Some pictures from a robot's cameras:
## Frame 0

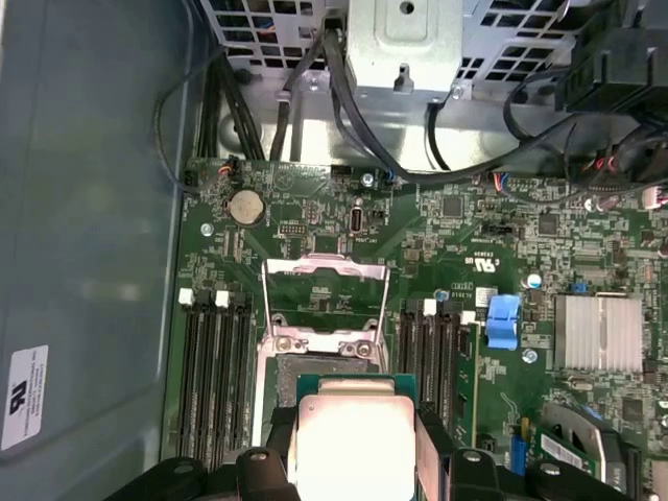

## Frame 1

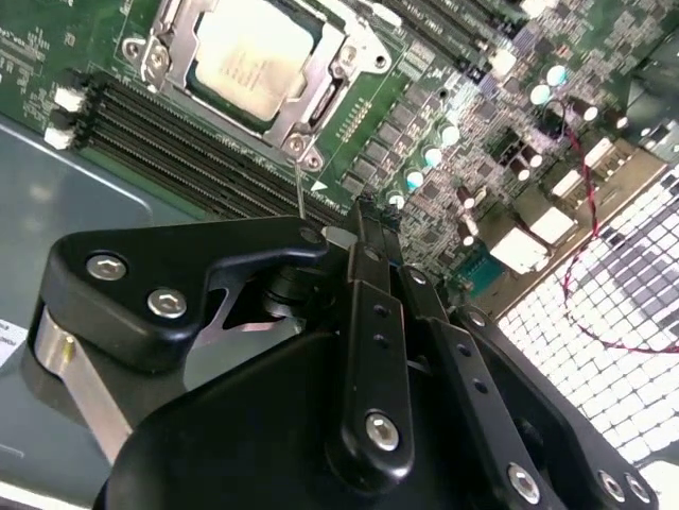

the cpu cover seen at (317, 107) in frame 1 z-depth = 0.190 m.
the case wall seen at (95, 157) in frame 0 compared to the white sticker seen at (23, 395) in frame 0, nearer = The white sticker.
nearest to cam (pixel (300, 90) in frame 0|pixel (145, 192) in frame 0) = Pixel (145, 192) in frame 0.
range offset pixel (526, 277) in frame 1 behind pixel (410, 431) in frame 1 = 0.142 m.
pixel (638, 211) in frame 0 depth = 0.248 m.
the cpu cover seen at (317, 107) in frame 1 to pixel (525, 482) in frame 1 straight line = 0.166 m.
